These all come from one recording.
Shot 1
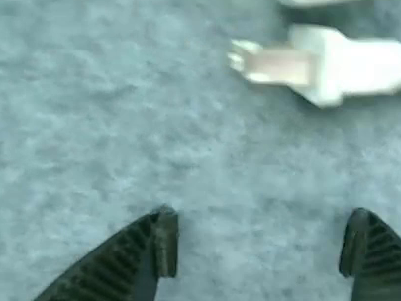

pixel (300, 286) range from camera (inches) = 5.1
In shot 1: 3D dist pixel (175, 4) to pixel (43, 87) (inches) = 1.5
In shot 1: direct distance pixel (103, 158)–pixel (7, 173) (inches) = 1.0
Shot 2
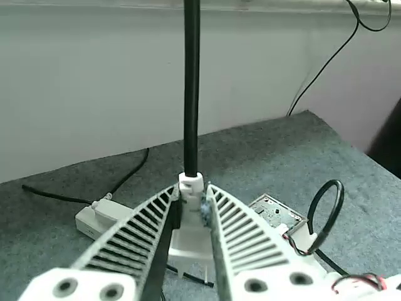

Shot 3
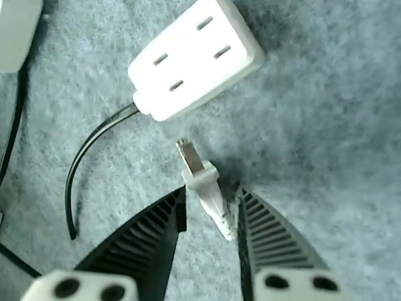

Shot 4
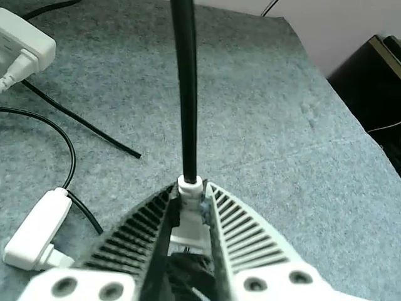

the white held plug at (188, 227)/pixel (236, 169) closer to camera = white held plug at (188, 227)
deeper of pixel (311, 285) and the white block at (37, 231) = white block at (37, 231)
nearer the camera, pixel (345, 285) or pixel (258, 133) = pixel (345, 285)
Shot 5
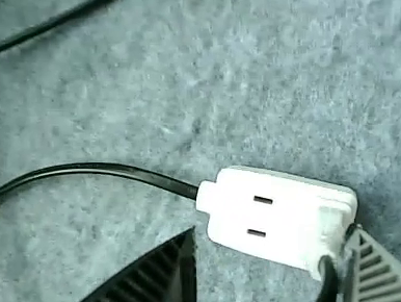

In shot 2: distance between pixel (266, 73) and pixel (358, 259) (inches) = 14.2
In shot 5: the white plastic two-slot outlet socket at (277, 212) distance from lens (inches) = 6.2
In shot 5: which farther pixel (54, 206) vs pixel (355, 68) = pixel (54, 206)
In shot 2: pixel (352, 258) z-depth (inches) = 15.6
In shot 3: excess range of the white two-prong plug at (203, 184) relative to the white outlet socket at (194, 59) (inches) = 1.0
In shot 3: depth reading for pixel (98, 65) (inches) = 5.8
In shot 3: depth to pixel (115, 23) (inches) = 5.4
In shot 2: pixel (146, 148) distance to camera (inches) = 20.2
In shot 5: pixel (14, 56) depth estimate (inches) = 8.3
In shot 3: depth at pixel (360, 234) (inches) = 4.7
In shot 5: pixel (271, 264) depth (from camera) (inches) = 7.1
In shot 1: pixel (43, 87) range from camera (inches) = 4.4
